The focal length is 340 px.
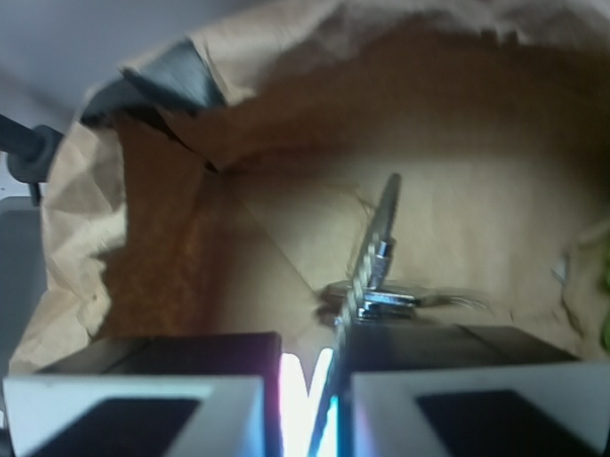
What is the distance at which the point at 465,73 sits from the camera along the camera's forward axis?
0.456 ft

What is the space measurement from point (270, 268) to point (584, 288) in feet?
0.51

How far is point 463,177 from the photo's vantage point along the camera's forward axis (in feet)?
0.57

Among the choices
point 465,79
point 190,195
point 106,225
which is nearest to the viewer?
point 106,225

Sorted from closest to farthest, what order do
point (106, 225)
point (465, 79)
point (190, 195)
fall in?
point (106, 225) → point (465, 79) → point (190, 195)

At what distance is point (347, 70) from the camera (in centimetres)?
14.2

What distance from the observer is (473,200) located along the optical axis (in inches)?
6.73

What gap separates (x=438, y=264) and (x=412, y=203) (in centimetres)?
3.4

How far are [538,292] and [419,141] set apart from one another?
95mm

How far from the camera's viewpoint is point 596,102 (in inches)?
4.83

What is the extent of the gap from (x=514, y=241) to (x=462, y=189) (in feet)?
0.12

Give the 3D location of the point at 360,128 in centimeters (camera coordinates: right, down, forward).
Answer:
(2.9, -5.2, 17.5)

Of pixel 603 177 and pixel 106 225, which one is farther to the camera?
pixel 603 177

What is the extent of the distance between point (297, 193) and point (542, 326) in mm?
140

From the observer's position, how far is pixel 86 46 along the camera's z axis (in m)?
0.18

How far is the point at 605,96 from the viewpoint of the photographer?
0.379ft

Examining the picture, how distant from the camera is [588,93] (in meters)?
0.12

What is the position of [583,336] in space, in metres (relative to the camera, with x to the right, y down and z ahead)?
(0.131, 0.050, 0.147)

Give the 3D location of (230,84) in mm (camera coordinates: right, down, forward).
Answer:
(-23, -45, 104)

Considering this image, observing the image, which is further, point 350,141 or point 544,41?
point 350,141

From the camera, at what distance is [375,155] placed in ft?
0.60

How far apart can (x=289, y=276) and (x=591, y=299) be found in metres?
0.15

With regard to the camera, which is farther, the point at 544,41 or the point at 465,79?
the point at 465,79
